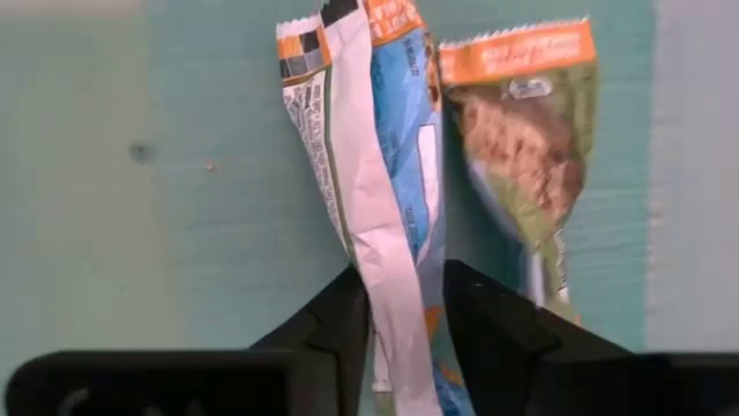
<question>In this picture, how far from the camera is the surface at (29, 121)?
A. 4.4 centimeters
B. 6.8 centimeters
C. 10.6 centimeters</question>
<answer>C.</answer>
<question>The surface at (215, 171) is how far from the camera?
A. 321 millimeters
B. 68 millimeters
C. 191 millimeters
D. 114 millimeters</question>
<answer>D.</answer>
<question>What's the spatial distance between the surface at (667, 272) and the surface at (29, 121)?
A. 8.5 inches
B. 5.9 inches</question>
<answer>A.</answer>
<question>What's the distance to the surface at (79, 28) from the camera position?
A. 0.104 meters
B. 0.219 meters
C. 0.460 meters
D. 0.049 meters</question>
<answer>A.</answer>
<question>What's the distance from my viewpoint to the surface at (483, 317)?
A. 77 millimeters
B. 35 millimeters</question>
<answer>A.</answer>
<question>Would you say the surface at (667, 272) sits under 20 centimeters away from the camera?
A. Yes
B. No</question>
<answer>A.</answer>
